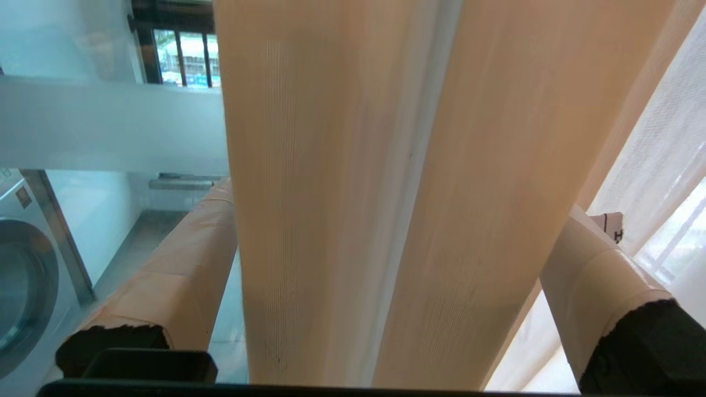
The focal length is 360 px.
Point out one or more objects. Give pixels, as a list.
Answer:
- curtains (342,193)

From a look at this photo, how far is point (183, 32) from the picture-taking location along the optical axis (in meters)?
1.58
